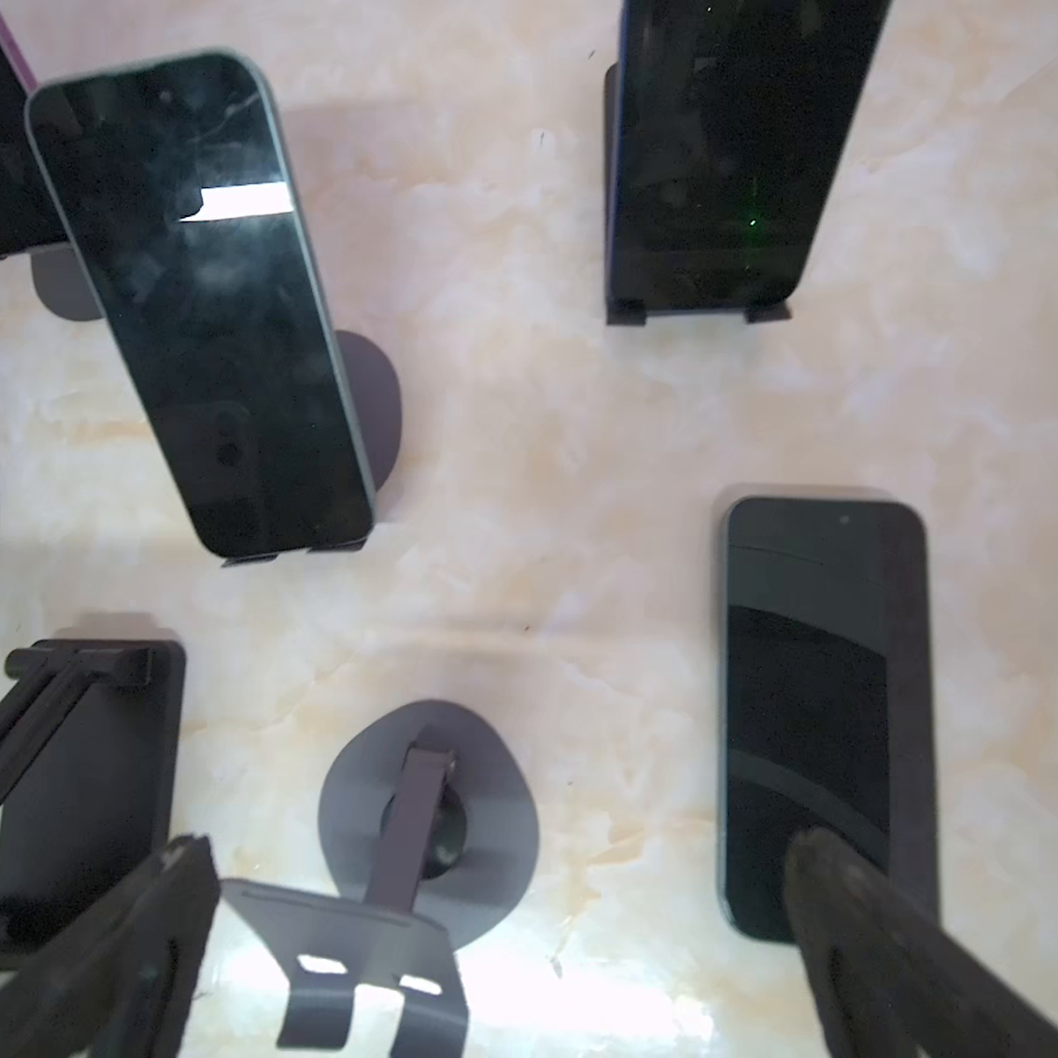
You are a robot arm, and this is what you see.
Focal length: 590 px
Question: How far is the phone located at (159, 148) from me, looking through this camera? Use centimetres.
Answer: 17.0 centimetres.

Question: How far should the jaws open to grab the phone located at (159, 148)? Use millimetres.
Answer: 71 millimetres.

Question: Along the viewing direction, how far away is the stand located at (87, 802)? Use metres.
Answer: 0.240 metres.

